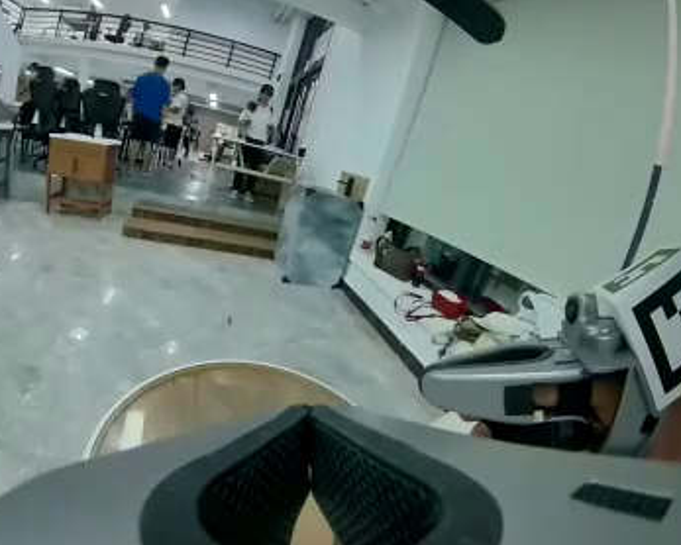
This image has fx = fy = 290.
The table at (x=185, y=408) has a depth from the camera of 56 cm.
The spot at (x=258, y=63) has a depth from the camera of 440 cm.
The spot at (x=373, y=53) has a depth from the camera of 249 cm.
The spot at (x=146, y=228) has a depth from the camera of 221 cm.
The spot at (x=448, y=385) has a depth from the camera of 19 cm.
